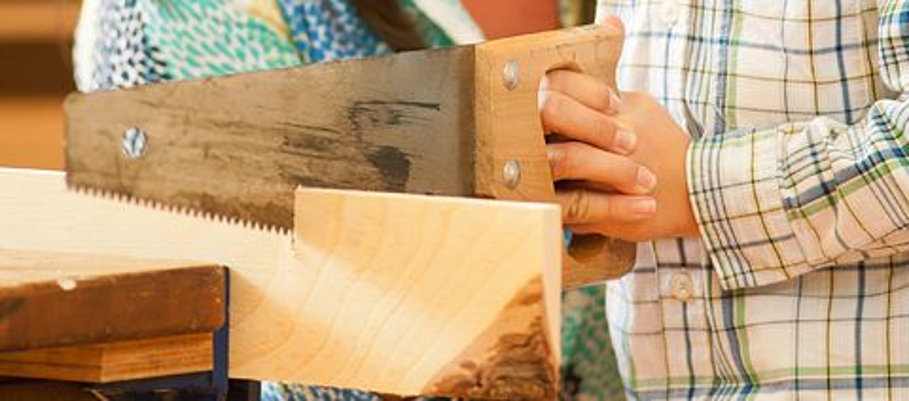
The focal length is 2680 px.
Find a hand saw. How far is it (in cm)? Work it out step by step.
Position in the image: (343, 135)
Edges: (71, 146), (610, 84)
Span in the image = sqrt((610 - 71)**2 + (146 - 84)**2) = 543 px
Real span ~ 29.0 cm
Distance from the camera = focal length * real span / span in the image = 2680 * 29.0 / 543 = 143.1 cm
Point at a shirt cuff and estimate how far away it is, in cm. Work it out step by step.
Position in the image: (743, 209)
Edges: (724, 135), (762, 284)
Span in the image = sqrt((762 - 724)**2 + (284 - 135)**2) = 154 px
Real span ~ 9.4 cm
Distance from the camera = focal length * real span / span in the image = 2680 * 9.4 / 154 = 163.6 cm
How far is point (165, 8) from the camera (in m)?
2.006
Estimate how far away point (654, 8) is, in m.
1.734
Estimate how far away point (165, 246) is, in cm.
146.9
